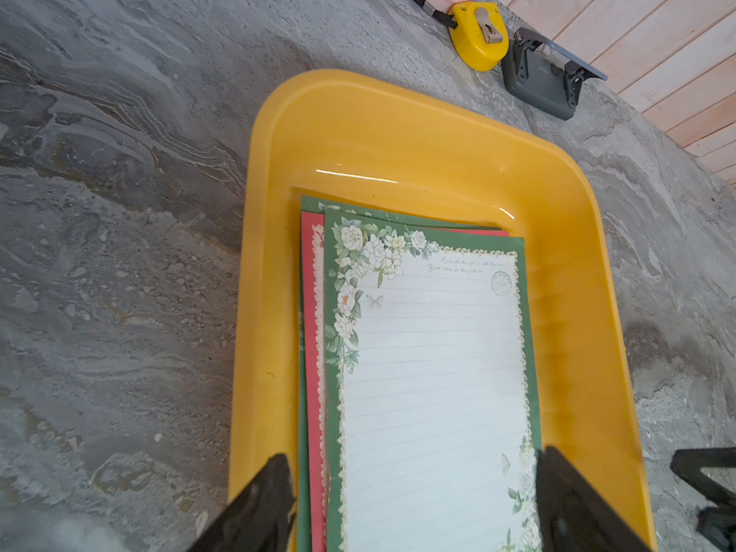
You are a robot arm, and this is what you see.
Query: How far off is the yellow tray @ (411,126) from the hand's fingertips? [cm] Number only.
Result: 18
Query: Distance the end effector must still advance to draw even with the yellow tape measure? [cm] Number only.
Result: 30
